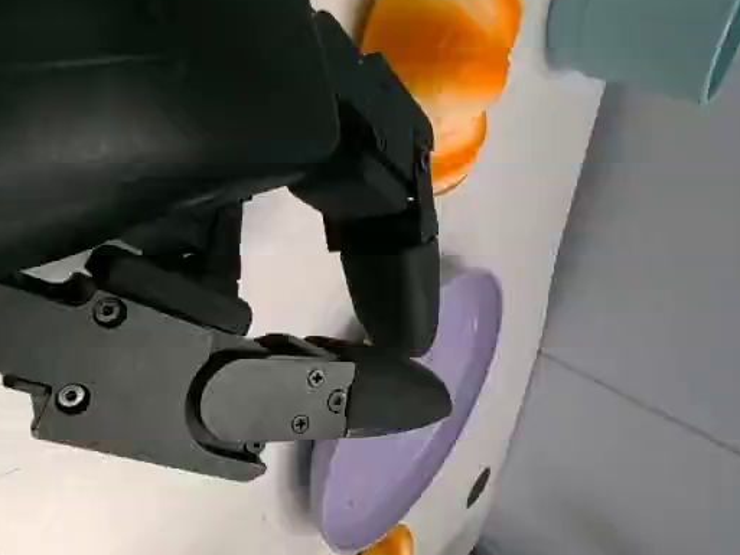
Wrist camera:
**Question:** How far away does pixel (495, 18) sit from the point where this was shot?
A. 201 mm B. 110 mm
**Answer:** A.

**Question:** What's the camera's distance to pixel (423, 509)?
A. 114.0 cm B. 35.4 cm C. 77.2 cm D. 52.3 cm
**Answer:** D.

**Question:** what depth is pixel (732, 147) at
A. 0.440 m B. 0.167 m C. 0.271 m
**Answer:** A.

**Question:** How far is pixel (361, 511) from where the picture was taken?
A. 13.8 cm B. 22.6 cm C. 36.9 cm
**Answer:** C.

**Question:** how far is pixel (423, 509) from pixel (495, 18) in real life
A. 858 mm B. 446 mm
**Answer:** B.

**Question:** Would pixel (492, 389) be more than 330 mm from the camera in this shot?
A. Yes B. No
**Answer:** A.

